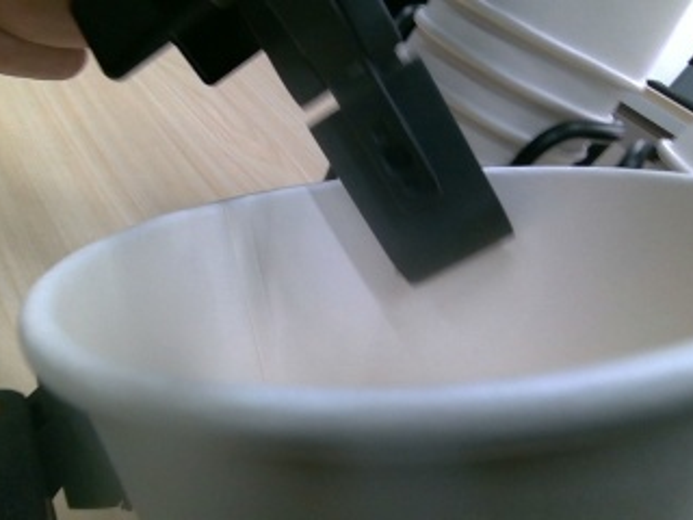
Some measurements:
1. From this vantage point, how far off is the spot at pixel 637,105?
Approximately 133.7 centimeters.
2. How far back from the lens is the spot at pixel 81,438?
Approximately 6.9 centimeters.
3. How far does the camera sit from the spot at pixel 652,120?
Approximately 130.8 centimeters.
4. What's the distance to the spot at pixel 304,172 from the camera position?
Approximately 31.7 centimeters.
5. The spot at pixel 31,226 — depth?
Approximately 19.3 centimeters.
6. Report the depth value at the spot at pixel 3,137.
Approximately 22.5 centimeters.
